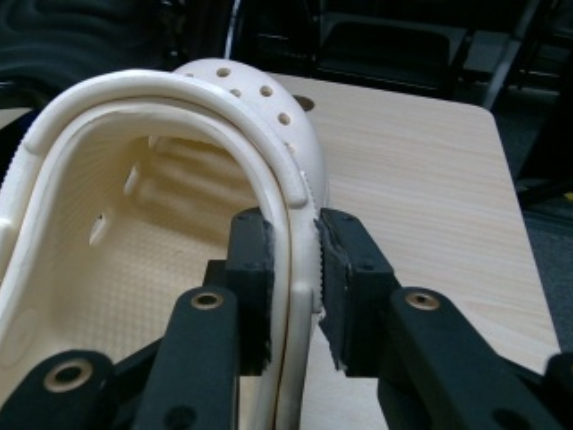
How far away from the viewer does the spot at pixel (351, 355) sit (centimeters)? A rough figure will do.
About 8 centimeters.

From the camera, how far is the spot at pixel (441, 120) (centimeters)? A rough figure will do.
I'd say 51 centimeters.

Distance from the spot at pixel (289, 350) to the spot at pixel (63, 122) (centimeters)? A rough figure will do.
Estimated: 9 centimeters.

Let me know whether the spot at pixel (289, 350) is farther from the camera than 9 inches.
No

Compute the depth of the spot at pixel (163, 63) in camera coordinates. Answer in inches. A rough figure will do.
The depth is 12 inches.

